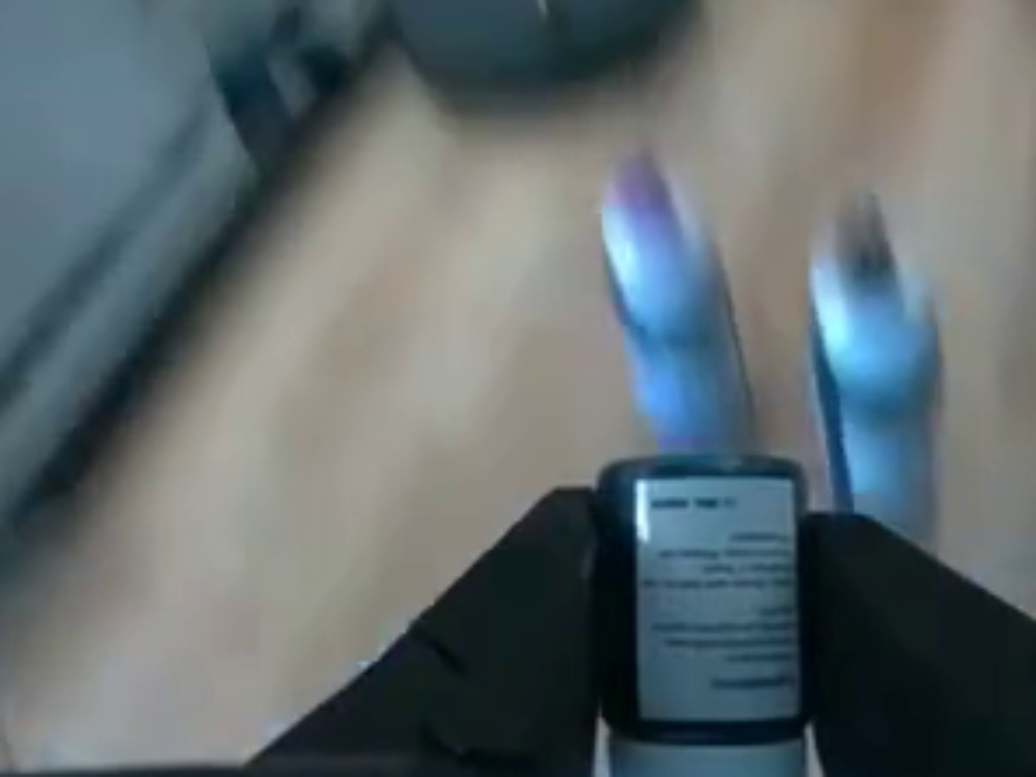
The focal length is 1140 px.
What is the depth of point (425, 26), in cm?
53.2
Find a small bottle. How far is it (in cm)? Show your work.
Location: (666, 274)
Edges: (617, 317), (727, 294)
Size in the image = sqrt((727 - 617)^2 + (317 - 294)^2) = 112 px
Actual size: about 3.3 cm
Depth = focal length * actual size / size in the image = 1140 * 3.3 / 112 = 33.6 cm
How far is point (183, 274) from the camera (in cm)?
49.2
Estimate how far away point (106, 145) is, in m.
2.055
